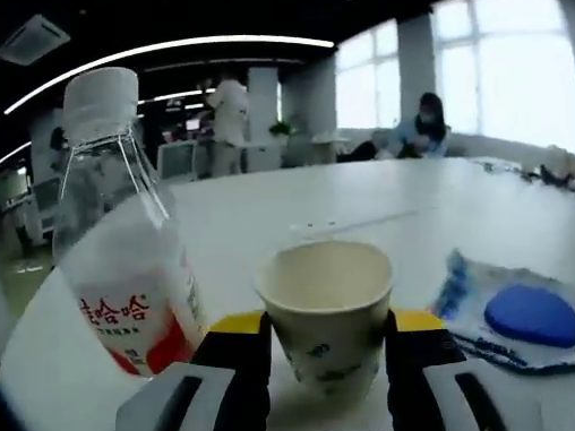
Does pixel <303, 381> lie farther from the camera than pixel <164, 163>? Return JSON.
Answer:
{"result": false}
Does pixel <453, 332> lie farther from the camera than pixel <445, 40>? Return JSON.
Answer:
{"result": false}
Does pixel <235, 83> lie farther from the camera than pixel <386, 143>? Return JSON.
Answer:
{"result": false}
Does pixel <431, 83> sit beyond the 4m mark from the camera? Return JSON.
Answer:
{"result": false}
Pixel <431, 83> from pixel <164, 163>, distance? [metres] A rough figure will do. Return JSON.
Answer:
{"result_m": 3.0}
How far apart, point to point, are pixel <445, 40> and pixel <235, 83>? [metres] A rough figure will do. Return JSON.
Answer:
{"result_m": 2.4}
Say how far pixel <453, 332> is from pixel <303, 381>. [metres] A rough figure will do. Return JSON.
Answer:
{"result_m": 0.1}
